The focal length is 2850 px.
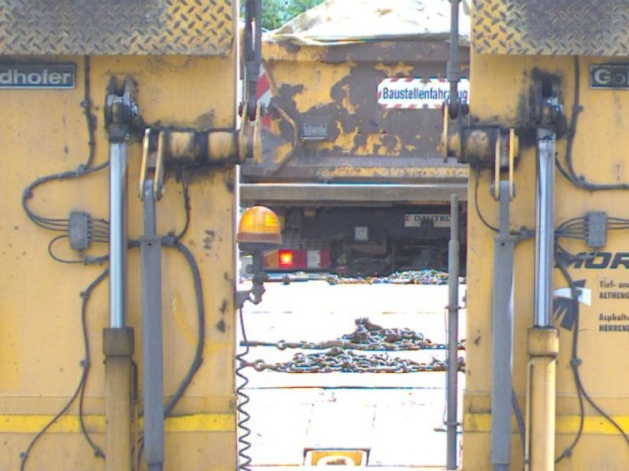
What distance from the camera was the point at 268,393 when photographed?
10.1 m

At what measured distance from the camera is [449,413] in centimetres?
935

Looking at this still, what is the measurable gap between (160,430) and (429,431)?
121cm

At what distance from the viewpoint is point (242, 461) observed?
8276 millimetres

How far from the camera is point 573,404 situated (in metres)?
8.11

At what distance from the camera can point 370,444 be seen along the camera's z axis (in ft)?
29.1

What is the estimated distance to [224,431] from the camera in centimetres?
831

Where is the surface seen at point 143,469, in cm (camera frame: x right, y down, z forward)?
(-49, 67, 821)

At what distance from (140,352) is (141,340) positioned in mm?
35

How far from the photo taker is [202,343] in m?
8.27

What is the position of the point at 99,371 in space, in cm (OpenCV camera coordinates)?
(-62, 39, 832)

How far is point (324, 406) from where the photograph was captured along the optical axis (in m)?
9.60

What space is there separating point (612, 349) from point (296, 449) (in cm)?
114

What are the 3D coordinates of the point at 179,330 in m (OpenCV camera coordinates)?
(-0.39, 0.27, 8.19)

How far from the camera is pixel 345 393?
10031mm

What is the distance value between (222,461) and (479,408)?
149 centimetres
